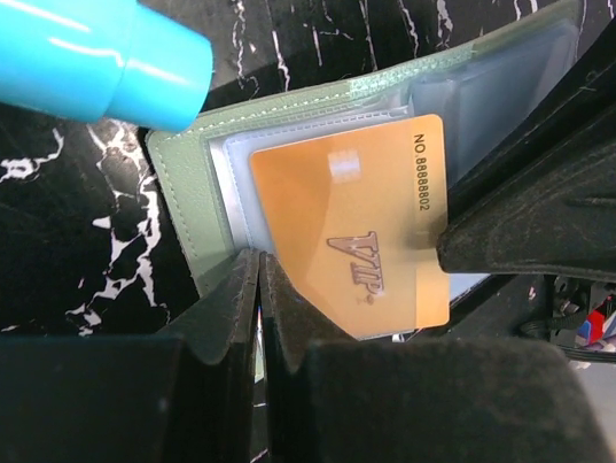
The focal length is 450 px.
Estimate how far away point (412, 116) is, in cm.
13.1
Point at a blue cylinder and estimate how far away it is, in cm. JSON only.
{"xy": [15, 23], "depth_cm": 7.7}
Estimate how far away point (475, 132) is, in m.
0.142
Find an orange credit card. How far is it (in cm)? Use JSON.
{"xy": [355, 201], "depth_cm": 13.5}
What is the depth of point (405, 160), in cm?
12.6
